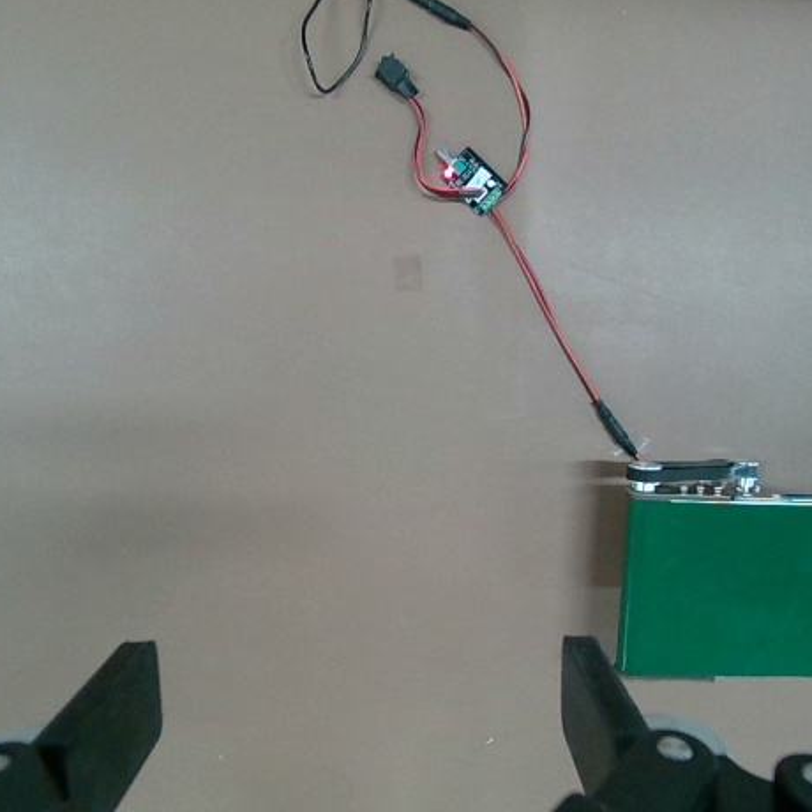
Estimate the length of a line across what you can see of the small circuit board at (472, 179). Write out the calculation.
Real size ≈ 6.5 cm
Edges: (441, 148), (494, 201)
Size in pixels = √((494 - 441)² + (201 - 148)²) = 75 px
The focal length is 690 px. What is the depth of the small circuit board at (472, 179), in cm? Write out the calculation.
Depth = focal length · real size / size in pixels = 690 · 6.5 / 75 = 59.8 cm
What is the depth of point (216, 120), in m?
0.57
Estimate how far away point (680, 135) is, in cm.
58.5
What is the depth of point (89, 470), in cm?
59.8
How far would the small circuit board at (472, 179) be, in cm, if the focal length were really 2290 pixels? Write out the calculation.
Depth = focal length · real size / size in pixels = 2290 · 6.5 / 75 = 198.5 cm
